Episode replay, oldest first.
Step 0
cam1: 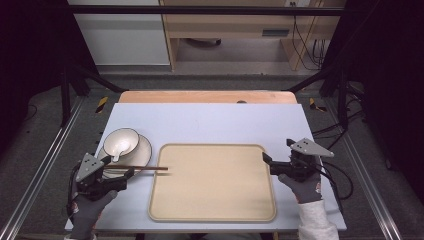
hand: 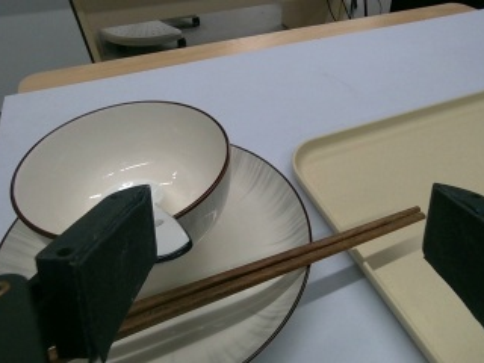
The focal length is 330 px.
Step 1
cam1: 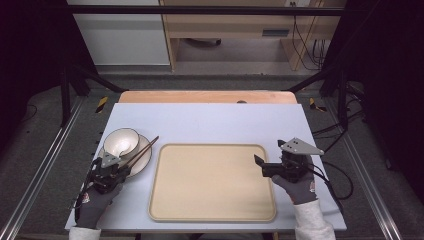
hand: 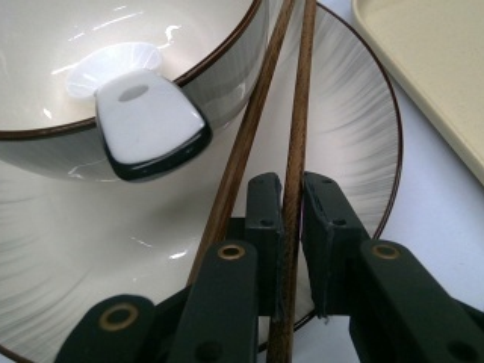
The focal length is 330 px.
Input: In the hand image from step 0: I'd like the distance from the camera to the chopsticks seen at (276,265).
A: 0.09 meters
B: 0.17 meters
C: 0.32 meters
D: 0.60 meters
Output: B
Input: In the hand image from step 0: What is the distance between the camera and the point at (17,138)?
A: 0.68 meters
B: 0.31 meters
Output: B
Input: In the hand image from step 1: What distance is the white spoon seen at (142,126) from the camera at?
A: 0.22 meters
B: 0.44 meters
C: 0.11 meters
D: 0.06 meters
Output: D
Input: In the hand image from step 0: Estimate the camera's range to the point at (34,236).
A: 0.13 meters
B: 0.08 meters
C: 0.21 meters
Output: C
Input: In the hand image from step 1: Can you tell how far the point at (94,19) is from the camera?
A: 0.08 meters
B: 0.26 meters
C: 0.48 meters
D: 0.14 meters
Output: D
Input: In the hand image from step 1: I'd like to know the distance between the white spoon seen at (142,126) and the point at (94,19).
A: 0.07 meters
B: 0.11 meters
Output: B
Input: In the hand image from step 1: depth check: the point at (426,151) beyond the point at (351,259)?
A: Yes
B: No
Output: A
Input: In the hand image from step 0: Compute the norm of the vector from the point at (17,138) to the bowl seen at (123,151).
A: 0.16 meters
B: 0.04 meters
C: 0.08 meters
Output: A
